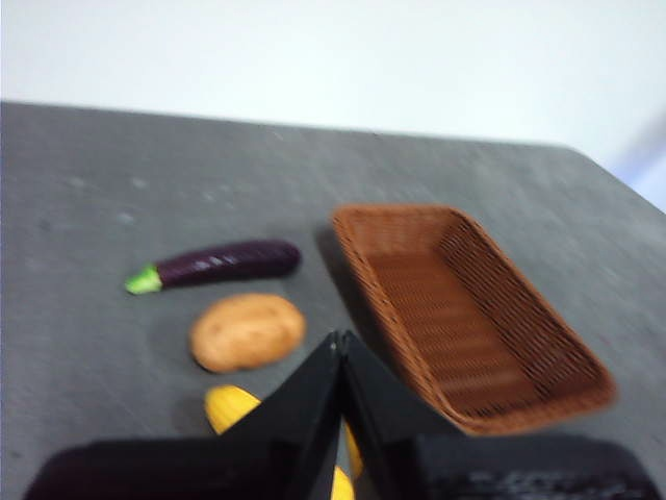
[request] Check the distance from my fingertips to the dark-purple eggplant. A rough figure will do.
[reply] Around 0.35m to the dark-purple eggplant.
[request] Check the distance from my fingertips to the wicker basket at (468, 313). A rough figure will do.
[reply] Around 0.43m to the wicker basket.
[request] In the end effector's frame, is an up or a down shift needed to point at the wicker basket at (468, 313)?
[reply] It's down in the gripper's frame.
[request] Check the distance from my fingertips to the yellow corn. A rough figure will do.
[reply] Around 0.24m to the yellow corn.
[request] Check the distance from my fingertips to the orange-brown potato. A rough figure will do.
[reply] Around 0.26m to the orange-brown potato.
